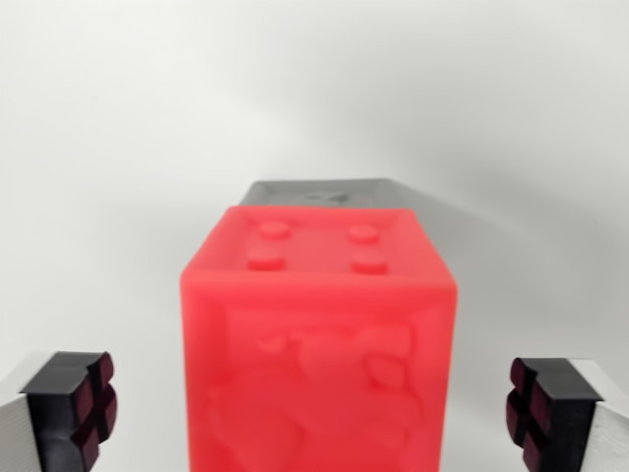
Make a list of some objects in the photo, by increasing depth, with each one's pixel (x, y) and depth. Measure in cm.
- red toy block: [317, 339]; 10.2 cm
- gray block: [357, 193]; 18.4 cm

